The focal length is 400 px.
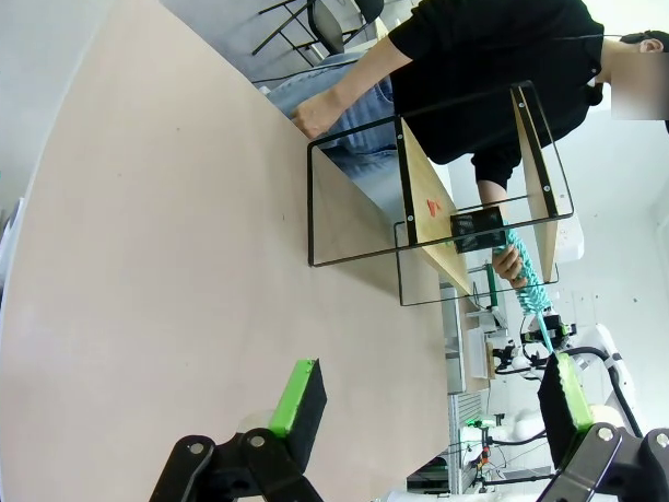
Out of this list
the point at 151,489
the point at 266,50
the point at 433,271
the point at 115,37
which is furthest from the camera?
the point at 266,50

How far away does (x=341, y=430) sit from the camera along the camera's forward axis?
22.00 inches

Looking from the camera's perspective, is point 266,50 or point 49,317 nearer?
point 49,317

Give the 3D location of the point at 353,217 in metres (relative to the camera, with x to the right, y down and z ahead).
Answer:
(0.036, -0.064, 0.746)

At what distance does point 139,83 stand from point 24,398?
0.301m

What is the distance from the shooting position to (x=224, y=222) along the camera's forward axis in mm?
422

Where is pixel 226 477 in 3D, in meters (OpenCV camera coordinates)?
(-0.028, 0.059, 0.090)

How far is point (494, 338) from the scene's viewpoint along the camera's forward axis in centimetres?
290.0

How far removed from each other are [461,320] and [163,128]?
1.929 metres

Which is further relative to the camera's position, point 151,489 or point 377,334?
point 377,334

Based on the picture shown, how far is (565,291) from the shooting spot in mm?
3099

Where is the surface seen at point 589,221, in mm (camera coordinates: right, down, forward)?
(2311, -274, 3063)

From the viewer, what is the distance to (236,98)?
47.9 cm

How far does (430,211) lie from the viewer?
0.591 m

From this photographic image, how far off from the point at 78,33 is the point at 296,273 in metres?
0.398

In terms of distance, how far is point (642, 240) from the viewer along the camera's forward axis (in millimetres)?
2765

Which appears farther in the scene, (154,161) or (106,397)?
(154,161)

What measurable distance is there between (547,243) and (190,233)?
50.1 centimetres

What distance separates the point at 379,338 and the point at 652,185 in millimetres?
3078

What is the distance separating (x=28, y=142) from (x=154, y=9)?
0.233 meters

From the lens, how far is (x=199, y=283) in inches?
14.72

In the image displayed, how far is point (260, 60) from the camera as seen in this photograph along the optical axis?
2.293 metres

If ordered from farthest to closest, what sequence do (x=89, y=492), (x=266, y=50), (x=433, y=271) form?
(x=266, y=50)
(x=433, y=271)
(x=89, y=492)
